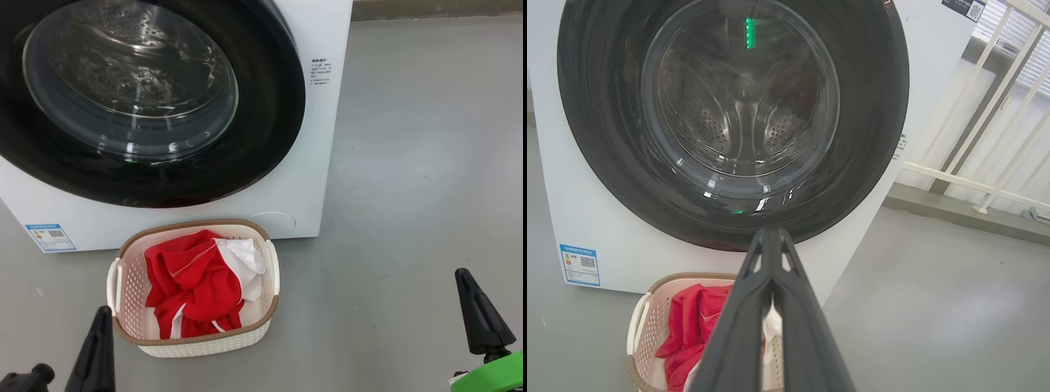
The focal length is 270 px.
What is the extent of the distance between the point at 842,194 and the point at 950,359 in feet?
2.169

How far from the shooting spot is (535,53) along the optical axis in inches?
12.98

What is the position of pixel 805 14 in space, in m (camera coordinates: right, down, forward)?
(0.023, -0.243, 0.360)

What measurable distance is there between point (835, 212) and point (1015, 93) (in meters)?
1.597

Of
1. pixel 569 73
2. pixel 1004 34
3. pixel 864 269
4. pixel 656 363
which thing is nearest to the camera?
pixel 569 73

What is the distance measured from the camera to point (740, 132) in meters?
0.463

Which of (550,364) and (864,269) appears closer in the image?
(550,364)

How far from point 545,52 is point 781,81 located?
0.326m

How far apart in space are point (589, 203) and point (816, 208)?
40.6 cm

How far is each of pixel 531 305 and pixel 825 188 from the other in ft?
1.972

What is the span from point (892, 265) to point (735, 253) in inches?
29.17

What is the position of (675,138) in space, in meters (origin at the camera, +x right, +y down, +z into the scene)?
(-0.189, -0.097, 0.442)

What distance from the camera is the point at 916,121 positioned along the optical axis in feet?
1.413

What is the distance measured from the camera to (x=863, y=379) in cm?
57.8

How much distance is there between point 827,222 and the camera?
502 mm

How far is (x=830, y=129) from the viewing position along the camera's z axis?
17.89 inches

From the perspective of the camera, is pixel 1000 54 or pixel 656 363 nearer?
pixel 656 363

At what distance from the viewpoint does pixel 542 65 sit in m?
0.339

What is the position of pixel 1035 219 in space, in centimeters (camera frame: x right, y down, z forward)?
(172.3, 16.4, 181.4)

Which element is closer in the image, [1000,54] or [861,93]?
[861,93]

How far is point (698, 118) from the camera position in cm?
43.2

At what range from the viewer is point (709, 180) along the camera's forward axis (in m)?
0.476

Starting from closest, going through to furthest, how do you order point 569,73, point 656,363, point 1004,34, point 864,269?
point 569,73 → point 656,363 → point 864,269 → point 1004,34
